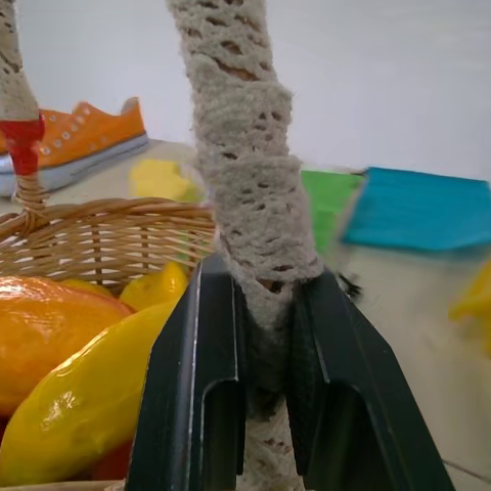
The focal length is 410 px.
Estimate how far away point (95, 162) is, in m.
0.628
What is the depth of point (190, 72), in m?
0.069
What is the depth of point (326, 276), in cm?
7.1
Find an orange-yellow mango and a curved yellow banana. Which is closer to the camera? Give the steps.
Orange-yellow mango: at (15, 339), depth ≈ 18.9 cm
Curved yellow banana: at (87, 400), depth ≈ 14.8 cm
Compare the depths: 14.8 < 18.9
Answer: curved yellow banana
